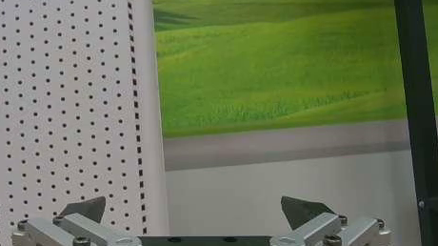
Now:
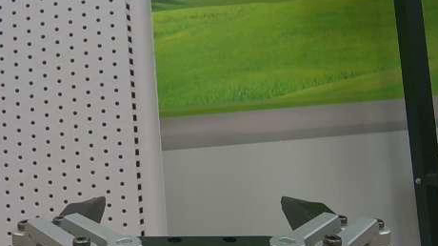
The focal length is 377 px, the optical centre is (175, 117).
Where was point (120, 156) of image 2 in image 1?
[125, 200]
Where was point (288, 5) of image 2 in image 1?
[291, 25]
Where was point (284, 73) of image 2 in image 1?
[286, 94]
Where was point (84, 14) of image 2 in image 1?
[89, 58]
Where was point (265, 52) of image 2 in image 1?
[267, 73]
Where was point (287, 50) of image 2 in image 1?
[289, 70]
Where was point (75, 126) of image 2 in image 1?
[81, 170]
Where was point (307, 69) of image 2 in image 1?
[309, 89]
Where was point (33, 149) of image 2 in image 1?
[39, 193]
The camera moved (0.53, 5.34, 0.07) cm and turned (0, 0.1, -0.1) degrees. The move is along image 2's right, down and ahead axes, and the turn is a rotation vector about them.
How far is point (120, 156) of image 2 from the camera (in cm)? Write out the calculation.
Same point in image 1: (125, 200)
Lens distortion: small
Corrected for the turn = (125, 200) rotated by (0, -0.1, 0.1) degrees = (124, 200)
Parallax in y = 200 - 156 = 44 px
Pixels from centre = 200 - 117 = 83 px
Depth = (focal length * move down - pixels from centre * move ahead) / parallax = (377 * 5.34 - 83 * 0.07) / 44 = (2013.18 - 5.81) / 44 = 2007.37 / 44 = 45.6 cm
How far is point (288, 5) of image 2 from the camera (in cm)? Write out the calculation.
Same point in image 1: (291, 25)
Lens distortion: small
Corrected for the turn = (291, 25) rotated by (0, -0.1, 0.1) degrees = (290, 25)
Parallax in y = 25 - 5 = 20 px
Pixels from centre = 25 - 117 = -92 px
Depth = (focal length * move down - pixels from centre * move ahead) / parallax = (377 * 5.34 - (-92) * 0.07) / 20 = (2013.18 - (-6.44)) / 20 = 2019.62 / 20 = 101.0 cm
